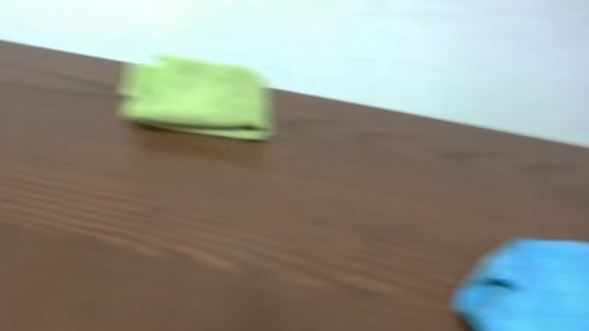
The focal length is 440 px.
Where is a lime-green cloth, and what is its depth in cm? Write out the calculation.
Location: (189, 96)
Endpoints: (121, 85), (269, 107)
Size in pixels = √((269 − 121)² + (107 − 85)²) = 150 px
True size ≈ 16.5 cm
Distance = focal length × true size / size in pixels = 440 × 16.5 / 150 = 48.4 cm
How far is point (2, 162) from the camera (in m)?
0.390
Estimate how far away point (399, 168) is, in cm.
47.4
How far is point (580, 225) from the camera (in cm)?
43.4
